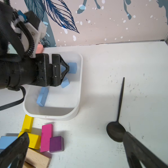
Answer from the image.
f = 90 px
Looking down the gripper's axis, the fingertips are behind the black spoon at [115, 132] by 3.9 inches.
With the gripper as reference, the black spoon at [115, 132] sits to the right.
